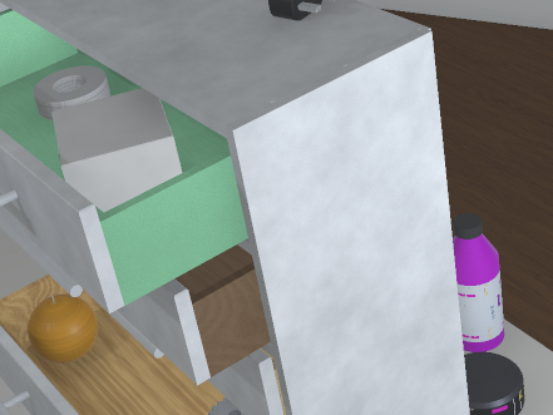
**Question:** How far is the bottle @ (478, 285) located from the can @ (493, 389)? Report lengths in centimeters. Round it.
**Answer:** 11 cm

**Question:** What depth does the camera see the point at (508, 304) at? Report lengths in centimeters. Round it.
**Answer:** 247 cm

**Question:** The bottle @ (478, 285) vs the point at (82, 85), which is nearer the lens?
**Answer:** the point at (82, 85)

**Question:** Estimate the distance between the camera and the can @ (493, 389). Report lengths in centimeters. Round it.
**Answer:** 119 cm

